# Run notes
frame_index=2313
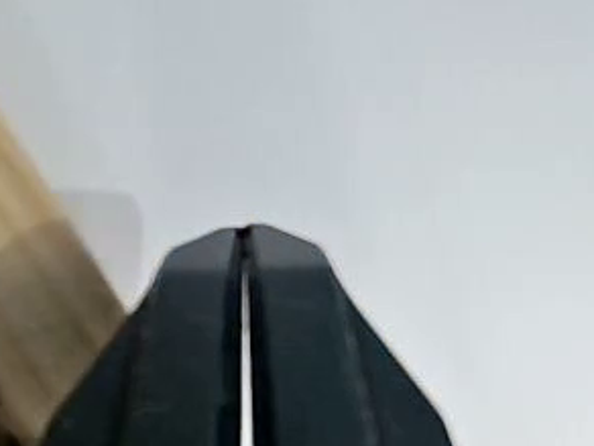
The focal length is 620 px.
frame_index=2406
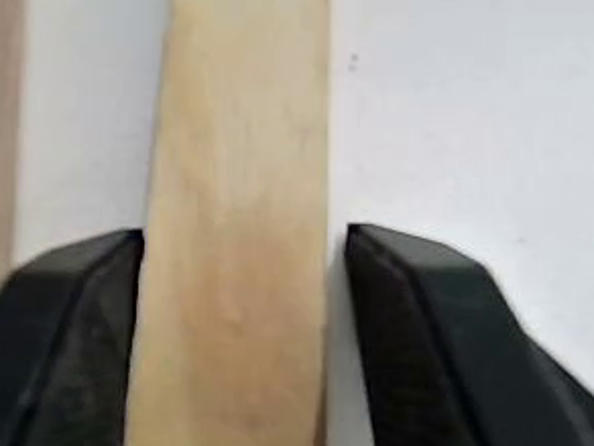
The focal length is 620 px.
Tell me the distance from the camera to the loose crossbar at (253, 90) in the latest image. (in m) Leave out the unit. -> 0.096
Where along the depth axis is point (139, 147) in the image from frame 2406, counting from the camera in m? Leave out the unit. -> 0.098
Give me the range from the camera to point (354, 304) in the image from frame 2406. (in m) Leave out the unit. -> 0.096
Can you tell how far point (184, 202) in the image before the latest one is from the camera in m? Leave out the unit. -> 0.120
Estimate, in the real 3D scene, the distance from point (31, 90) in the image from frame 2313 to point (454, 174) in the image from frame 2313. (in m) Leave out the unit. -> 0.112
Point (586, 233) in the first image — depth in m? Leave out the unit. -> 0.204
